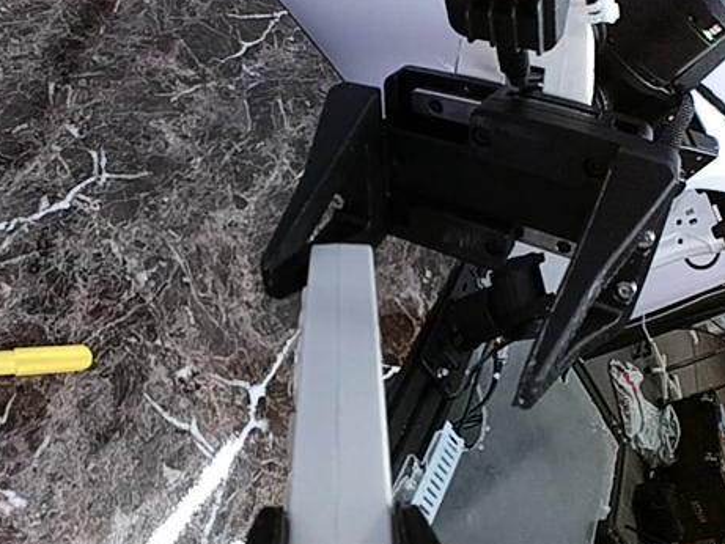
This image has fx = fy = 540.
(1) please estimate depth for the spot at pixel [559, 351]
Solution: 12.5 centimeters
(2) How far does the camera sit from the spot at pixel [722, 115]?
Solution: 29.7 centimeters
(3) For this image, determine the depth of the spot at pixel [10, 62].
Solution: 35.9 centimeters
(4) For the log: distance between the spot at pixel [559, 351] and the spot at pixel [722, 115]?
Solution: 28.7 centimeters
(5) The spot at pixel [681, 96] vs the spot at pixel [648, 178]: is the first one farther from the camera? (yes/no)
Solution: Yes
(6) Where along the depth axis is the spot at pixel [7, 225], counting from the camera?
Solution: 32.6 centimeters
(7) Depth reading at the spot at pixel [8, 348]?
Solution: 30.2 centimeters
